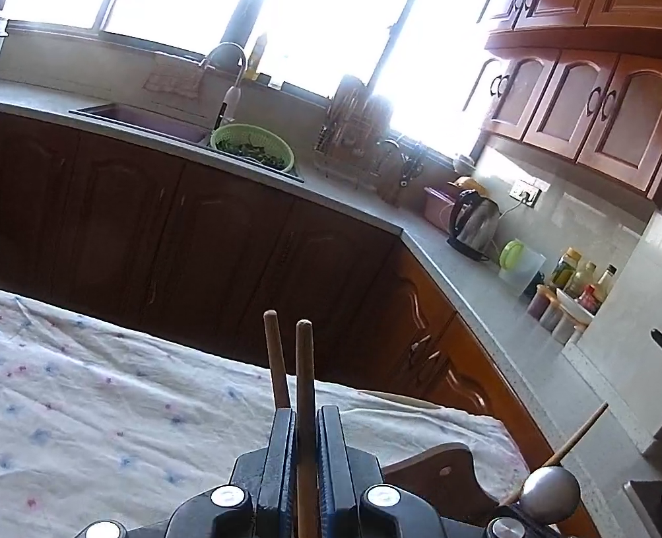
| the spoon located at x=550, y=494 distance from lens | 6.6 inches. |
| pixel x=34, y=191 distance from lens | 41.1 inches. |
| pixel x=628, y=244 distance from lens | 40.6 inches. |
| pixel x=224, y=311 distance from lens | 53.4 inches. |
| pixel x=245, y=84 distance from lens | 60.1 inches. |
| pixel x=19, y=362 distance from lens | 11.5 inches. |
